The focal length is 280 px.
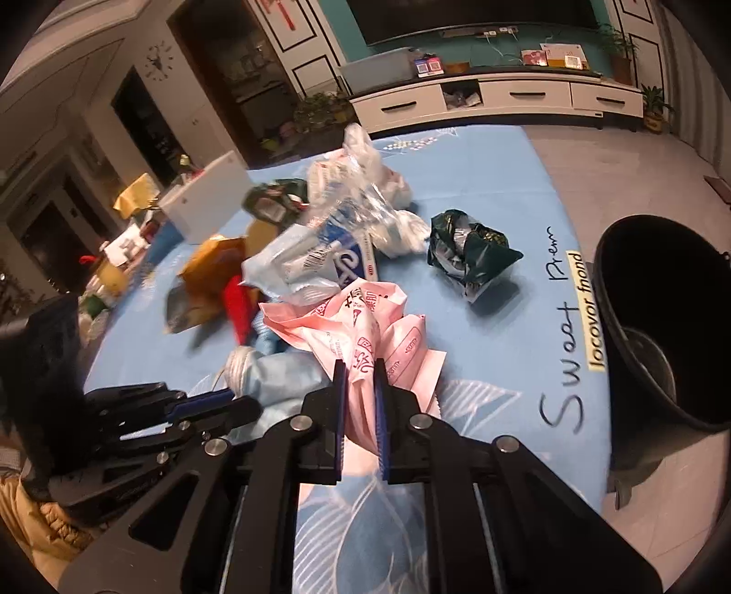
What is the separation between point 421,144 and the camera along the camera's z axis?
0.436m

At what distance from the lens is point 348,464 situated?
15.5 centimetres

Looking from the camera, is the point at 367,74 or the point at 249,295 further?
the point at 367,74

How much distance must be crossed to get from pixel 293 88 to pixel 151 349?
230.5 centimetres

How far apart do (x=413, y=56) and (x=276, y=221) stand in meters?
1.783

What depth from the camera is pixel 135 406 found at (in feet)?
0.421

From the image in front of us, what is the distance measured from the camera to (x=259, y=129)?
2.788m

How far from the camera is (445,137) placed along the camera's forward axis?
16.62 inches

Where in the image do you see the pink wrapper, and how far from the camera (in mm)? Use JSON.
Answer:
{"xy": [366, 329], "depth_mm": 128}

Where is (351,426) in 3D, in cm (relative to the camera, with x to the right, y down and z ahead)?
(-0.4, 5.2, 10.4)

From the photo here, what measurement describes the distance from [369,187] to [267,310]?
0.492 ft

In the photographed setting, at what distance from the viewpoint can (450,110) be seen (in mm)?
1428

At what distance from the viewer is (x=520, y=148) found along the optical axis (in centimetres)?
32.7

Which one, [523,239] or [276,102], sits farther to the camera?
[276,102]

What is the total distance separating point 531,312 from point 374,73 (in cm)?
188.0

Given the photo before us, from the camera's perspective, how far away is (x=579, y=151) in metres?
0.979

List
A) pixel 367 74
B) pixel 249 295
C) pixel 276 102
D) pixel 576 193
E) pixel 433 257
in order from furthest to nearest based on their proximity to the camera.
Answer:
1. pixel 276 102
2. pixel 367 74
3. pixel 576 193
4. pixel 249 295
5. pixel 433 257

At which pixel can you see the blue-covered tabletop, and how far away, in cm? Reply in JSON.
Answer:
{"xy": [503, 320], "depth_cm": 18.1}

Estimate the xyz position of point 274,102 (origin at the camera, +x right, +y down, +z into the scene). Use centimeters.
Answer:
(-114.0, -254.1, 291.3)
